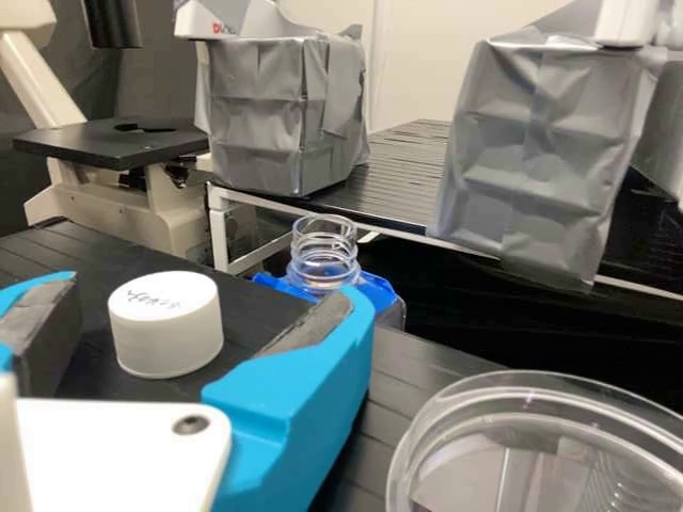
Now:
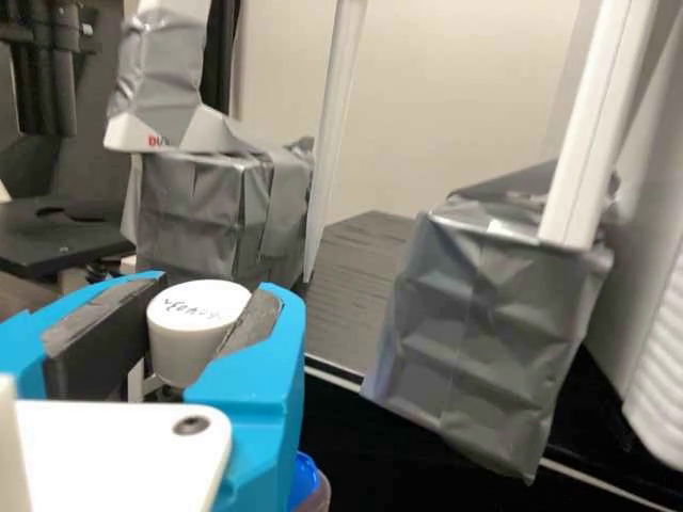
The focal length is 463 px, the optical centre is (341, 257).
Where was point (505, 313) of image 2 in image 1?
[563, 126]
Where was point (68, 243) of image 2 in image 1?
[151, 144]
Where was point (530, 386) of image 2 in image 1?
[588, 194]
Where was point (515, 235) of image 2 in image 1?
[571, 46]
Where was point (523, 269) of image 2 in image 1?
[580, 78]
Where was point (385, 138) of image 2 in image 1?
[429, 46]
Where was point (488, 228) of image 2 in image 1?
[544, 44]
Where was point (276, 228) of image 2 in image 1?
[335, 106]
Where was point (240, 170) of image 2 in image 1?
[300, 42]
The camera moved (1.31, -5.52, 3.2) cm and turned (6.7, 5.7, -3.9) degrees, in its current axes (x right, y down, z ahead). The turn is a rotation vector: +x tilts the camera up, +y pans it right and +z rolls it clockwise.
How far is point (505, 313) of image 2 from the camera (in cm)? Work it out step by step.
Same point in image 1: (563, 126)
Lens distortion: small
Without the rotation = (563, 126) rotated by (-6.7, -5.7, 3.9) degrees = (510, 200)
Shift in y = 200 - 313 = -113 px
Pixels from centre = 200 - 257 = -57 px
Depth = (focal length * move down - pixels from centre * move ahead) / shift = (463 * (-5.52) - (-57) * 3.2) / (-113) = (-2555.76 - (-182.4)) / (-113) = -2373.36 / (-113) = 21.0 cm
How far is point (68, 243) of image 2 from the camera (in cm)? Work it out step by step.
Same point in image 1: (151, 144)
Lens distortion: small
Without the rotation = (151, 144) rotated by (-6.7, -5.7, 3.9) degrees = (107, 182)
Shift in y = 182 - 243 = -61 px
Pixels from centre = 182 - 257 = -75 px
Depth = (focal length * move down - pixels from centre * move ahead) / shift = (463 * (-5.52) - (-75) * 3.2) / (-61) = (-2555.76 - (-240)) / (-61) = -2315.76 / (-61) = 38.0 cm
